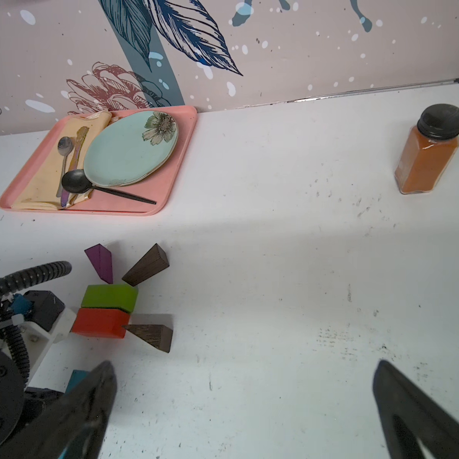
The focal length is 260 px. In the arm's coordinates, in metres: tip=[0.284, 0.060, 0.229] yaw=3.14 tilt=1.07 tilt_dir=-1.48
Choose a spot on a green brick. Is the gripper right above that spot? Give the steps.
Green brick: at (105, 297)
Where the gripper would land: (281, 401)
Offset right in the picture ~ -0.225 m
Offset up in the picture ~ 0.110 m
Picture right, in the arm's axes = (cos(yaw), sin(yaw)) = (cos(3.14), sin(3.14)) = (-1.000, 0.002)
Picture up, in the arm's axes = (-sin(yaw), cos(yaw)) = (-0.002, -1.000)
Move = offset right * picture right + offset up * picture up = -0.225 * (-1.000, 0.002) + 0.110 * (-0.002, -1.000) = (0.225, -0.110) m
New position = tip + move = (0.284, 0.060) + (0.225, -0.110) = (0.509, -0.050) m
Distance to move = sqrt(0.225**2 + (-0.110)**2) = 0.250 m
Lined up (within 0.02 m)? 0.250 >= 0.02, so no
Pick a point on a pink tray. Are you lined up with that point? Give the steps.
Pink tray: at (156, 187)
Where the gripper would land: (281, 401)
Offset right in the picture ~ -0.203 m
Offset up in the picture ~ 0.307 m
Picture right, in the arm's axes = (cos(yaw), sin(yaw)) = (cos(3.14), sin(3.14)) = (-1.000, 0.002)
Picture up, in the arm's axes = (-sin(yaw), cos(yaw)) = (-0.002, -1.000)
Move = offset right * picture right + offset up * picture up = -0.203 * (-1.000, 0.002) + 0.307 * (-0.002, -1.000) = (0.202, -0.307) m
New position = tip + move = (0.284, 0.060) + (0.202, -0.307) = (0.486, -0.247) m
Distance to move = sqrt(0.202**2 + (-0.307)**2) = 0.367 m
Lined up (within 0.02 m)? 0.367 >= 0.02, so no
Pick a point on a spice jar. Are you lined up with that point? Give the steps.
Spice jar: at (431, 144)
Where the gripper would land: (281, 401)
Offset right in the picture ~ 0.194 m
Offset up in the picture ~ 0.228 m
Picture right, in the arm's axes = (cos(yaw), sin(yaw)) = (cos(3.14), sin(3.14)) = (-1.000, 0.002)
Picture up, in the arm's axes = (-sin(yaw), cos(yaw)) = (-0.002, -1.000)
Move = offset right * picture right + offset up * picture up = 0.194 * (-1.000, 0.002) + 0.228 * (-0.002, -1.000) = (-0.194, -0.228) m
New position = tip + move = (0.284, 0.060) + (-0.194, -0.228) = (0.090, -0.168) m
Distance to move = sqrt((-0.194)**2 + (-0.228)**2) = 0.299 m
Lined up (within 0.02 m)? 0.299 >= 0.02, so no
